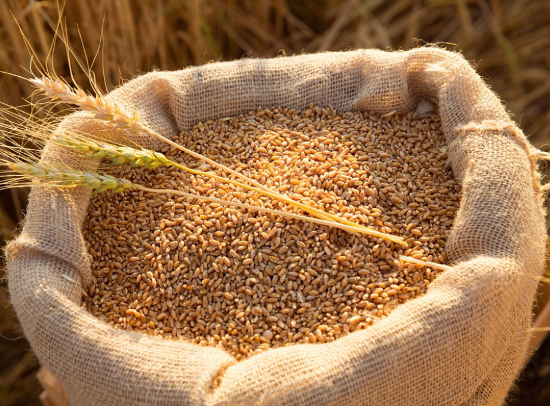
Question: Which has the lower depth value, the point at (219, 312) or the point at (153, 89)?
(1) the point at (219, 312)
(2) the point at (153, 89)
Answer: (1) the point at (219, 312)

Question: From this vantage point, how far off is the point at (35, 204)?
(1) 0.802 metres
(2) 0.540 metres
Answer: (2) 0.540 metres

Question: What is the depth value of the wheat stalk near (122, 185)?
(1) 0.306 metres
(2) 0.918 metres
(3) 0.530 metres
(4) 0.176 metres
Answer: (3) 0.530 metres

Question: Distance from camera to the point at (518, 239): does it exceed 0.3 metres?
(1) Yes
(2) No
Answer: (1) Yes

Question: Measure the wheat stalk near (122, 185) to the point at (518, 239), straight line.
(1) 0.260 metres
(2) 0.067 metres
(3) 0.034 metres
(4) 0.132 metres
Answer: (1) 0.260 metres

